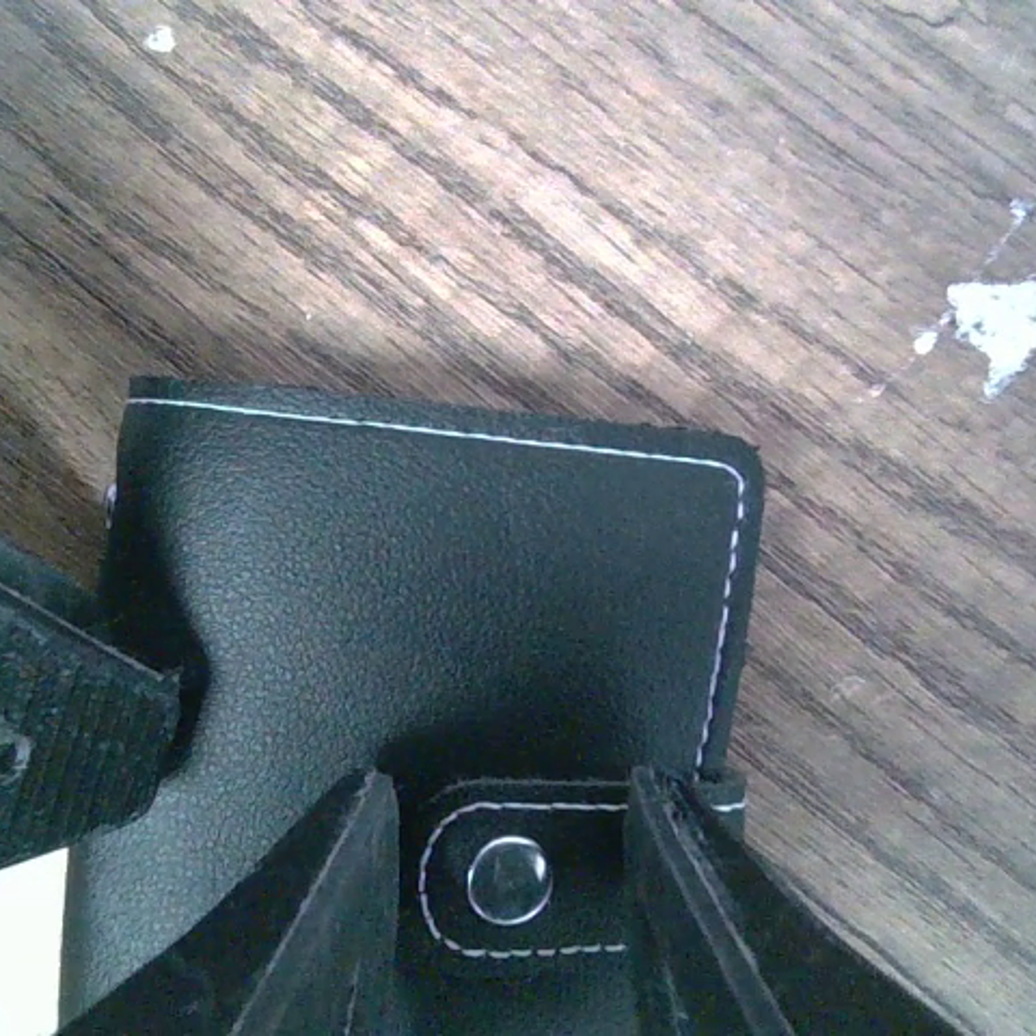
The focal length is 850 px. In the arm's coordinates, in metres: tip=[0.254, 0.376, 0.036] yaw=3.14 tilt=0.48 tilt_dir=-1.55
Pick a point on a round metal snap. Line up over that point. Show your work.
Round metal snap: at (510, 873)
Where the gripper would land: (512, 821)
Offset right in the image ≈ 0.000 m
Offset up in the image ≈ -0.005 m
Image right, in the arm's axes = (cos(yaw), sin(yaw)) = (cos(3.14), sin(3.14)) = (-1.000, 0.002)
Image up, in the arm's axes = (-sin(yaw), cos(yaw)) = (-0.002, -1.000)
Move = offset right × image right + offset up × image up = 0.000 × (-1.000, 0.002) + (-0.005) × (-0.002, -1.000) = (0.000, 0.005) m
Target = tip + move = (0.254, 0.376) + (0.000, 0.005) = (0.254, 0.381) m
Length of the move = √(0.000² + 0.005²) = 0.005 m
Lined up before the move (within 0.02 m)? 0.005 < 0.02, so yes
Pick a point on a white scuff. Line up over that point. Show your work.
White scuff: at (1004, 322)
Where the gripper would land: (512, 821)
Offset right in the image ≈ 0.067 m
Offset up in the image ≈ 0.061 m
Image right, in the arm's axes = (cos(yaw), sin(yaw)) = (cos(3.14), sin(3.14)) = (-1.000, 0.002)
Image up, in the arm's axes = (-sin(yaw), cos(yaw)) = (-0.002, -1.000)
Move = offset right × image right + offset up × image up = 0.067 × (-1.000, 0.002) + 0.061 × (-0.002, -1.000) = (-0.067, -0.061) m
Target = tip + move = (0.254, 0.376) + (-0.067, -0.061) = (0.187, 0.315) m
Length of the move = √((-0.067)² + (-0.061)²) = 0.091 m
Lined up before the move (within 0.02 m)? 0.091 ≥ 0.02, so no
